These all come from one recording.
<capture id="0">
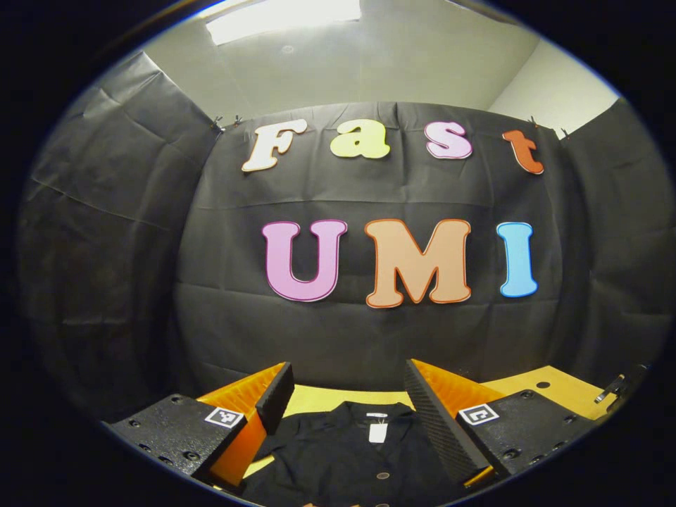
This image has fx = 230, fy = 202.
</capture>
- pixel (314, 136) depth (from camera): 80.9 cm
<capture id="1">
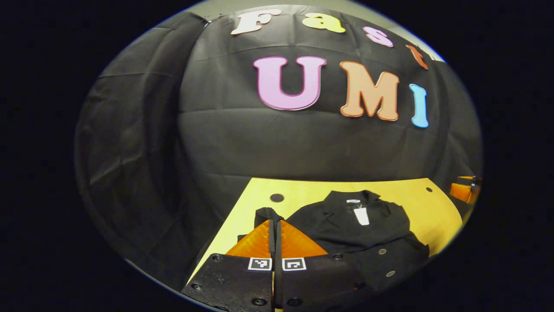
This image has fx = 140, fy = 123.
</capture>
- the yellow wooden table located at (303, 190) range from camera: 50.4 cm
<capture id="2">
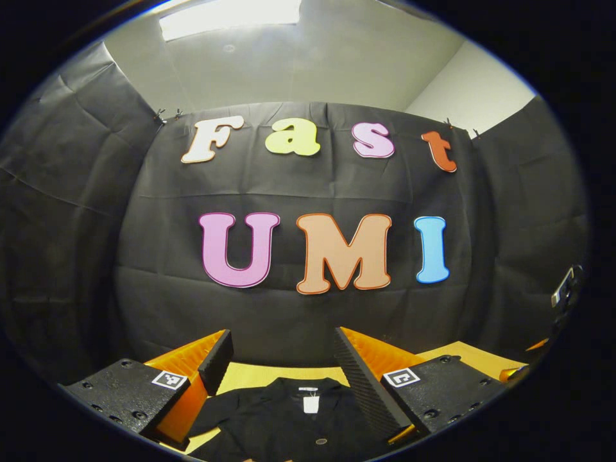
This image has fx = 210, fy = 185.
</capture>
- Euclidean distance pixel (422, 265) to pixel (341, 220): 36.1 cm
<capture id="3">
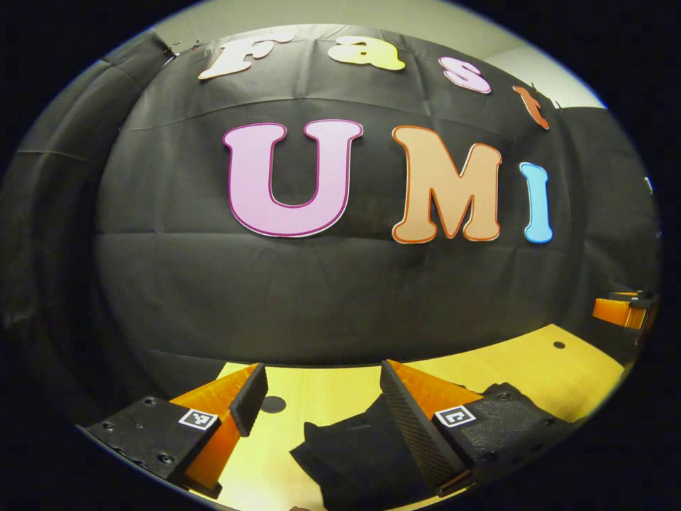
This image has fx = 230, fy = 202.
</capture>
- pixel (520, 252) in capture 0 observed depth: 54.4 cm
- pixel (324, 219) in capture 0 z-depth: 71.9 cm
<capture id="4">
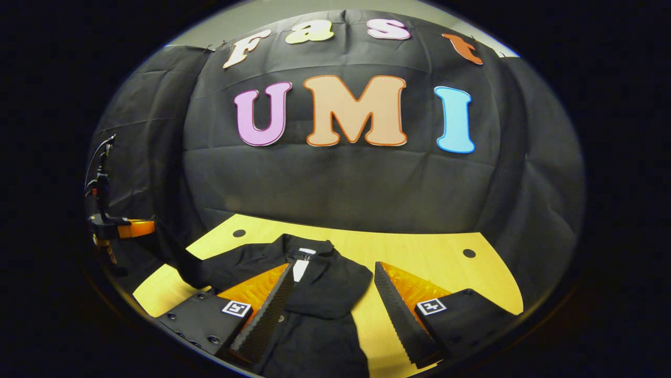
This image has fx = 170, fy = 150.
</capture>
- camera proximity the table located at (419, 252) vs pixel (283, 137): The table located at (419, 252)
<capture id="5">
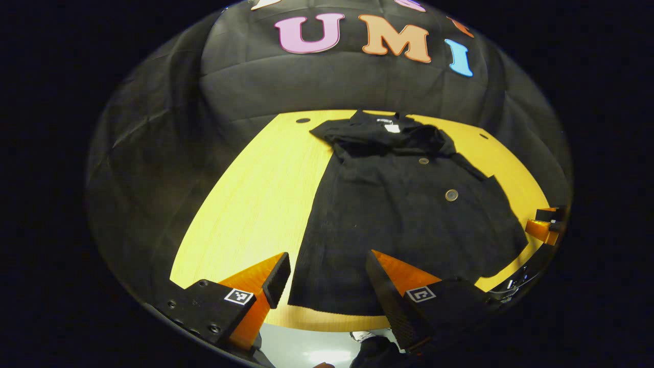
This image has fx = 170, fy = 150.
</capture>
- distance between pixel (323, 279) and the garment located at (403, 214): 15.0 cm
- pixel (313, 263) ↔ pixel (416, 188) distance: 21.1 cm
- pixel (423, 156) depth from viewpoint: 31.3 cm
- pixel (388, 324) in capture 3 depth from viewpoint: 50.3 cm
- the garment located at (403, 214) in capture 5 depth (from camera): 21.4 cm
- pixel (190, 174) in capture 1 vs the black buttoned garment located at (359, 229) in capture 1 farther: Pixel (190, 174) in capture 1
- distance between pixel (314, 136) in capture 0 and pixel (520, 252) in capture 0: 91.6 cm
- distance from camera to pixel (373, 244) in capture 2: 66.1 cm
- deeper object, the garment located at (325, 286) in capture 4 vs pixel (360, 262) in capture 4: Pixel (360, 262) in capture 4
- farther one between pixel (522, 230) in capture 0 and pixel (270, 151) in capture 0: Pixel (270, 151) in capture 0
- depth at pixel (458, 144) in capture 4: 47.6 cm
